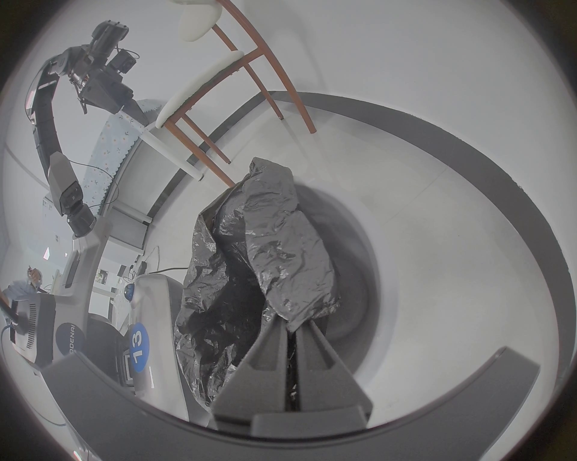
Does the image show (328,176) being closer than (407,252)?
No

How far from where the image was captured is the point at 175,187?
1.375 metres

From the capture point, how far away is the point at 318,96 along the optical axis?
562 mm

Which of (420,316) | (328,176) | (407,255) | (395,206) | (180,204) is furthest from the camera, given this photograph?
(180,204)

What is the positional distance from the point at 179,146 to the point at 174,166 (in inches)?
8.48

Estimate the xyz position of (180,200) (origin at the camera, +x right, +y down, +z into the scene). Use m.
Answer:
(-0.853, -0.236, 1.079)

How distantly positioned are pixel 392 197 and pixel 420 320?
260 mm

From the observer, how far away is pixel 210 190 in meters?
0.836

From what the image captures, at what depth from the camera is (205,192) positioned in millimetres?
864

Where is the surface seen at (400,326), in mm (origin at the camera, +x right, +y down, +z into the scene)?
(198, 170, 213)

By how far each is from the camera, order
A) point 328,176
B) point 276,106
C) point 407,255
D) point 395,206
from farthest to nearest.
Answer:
point 276,106
point 328,176
point 395,206
point 407,255

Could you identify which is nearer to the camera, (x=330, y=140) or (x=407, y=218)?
(x=407, y=218)

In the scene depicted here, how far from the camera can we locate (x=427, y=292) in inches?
8.18

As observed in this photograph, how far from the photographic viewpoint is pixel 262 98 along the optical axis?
3.798 ft

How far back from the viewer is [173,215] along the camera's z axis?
1.051 metres

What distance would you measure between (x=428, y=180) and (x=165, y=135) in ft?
5.664

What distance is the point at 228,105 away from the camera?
1.093 metres

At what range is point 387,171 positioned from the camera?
1.123 ft

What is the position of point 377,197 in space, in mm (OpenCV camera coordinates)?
(209, -77, 331)

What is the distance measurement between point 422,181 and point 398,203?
0.089 m

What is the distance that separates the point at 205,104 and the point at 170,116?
3.504 feet

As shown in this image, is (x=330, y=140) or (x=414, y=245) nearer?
(x=414, y=245)

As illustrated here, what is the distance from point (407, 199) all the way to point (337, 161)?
23.7 cm
